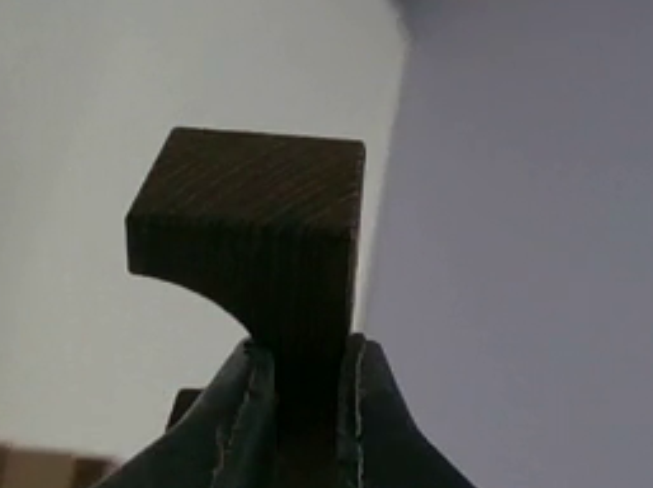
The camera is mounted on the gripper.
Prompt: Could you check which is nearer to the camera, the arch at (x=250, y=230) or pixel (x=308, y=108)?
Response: the arch at (x=250, y=230)

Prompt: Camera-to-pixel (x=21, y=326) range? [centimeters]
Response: roughly 44.4 centimetres

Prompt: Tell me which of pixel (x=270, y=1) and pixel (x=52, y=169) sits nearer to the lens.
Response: pixel (x=52, y=169)

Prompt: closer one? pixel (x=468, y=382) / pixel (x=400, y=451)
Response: pixel (x=400, y=451)

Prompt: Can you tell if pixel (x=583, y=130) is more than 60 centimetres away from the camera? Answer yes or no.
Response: yes

